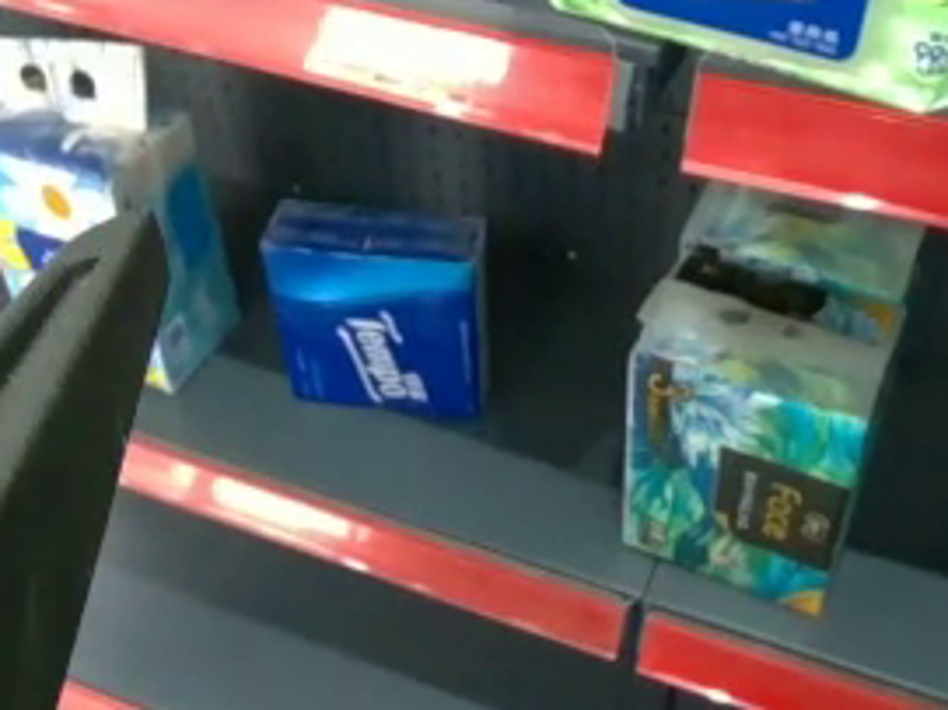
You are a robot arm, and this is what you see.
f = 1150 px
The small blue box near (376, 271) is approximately 15 cm in width.
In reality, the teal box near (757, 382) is 13 cm wide.
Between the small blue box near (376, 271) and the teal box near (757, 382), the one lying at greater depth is the small blue box.
